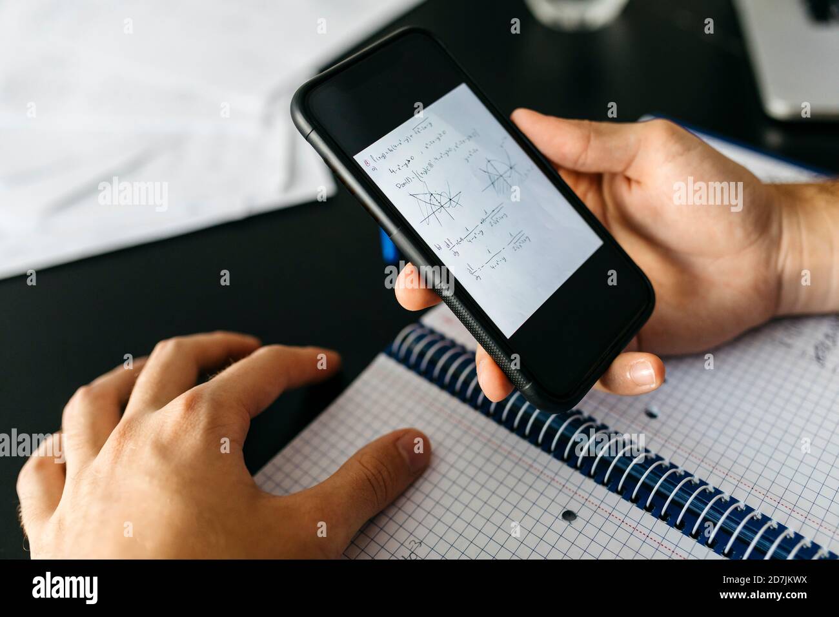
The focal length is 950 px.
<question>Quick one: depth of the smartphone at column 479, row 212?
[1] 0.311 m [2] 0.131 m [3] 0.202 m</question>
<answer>[1]</answer>
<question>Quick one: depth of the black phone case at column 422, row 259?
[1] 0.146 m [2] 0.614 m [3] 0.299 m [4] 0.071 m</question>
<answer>[3]</answer>
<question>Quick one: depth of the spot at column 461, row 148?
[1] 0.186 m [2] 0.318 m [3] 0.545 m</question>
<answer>[2]</answer>
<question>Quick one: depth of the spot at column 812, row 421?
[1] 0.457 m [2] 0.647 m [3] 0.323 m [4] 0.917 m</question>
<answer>[3]</answer>
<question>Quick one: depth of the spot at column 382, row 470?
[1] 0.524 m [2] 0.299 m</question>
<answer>[2]</answer>
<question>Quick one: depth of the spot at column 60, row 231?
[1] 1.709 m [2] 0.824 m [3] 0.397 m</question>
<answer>[3]</answer>
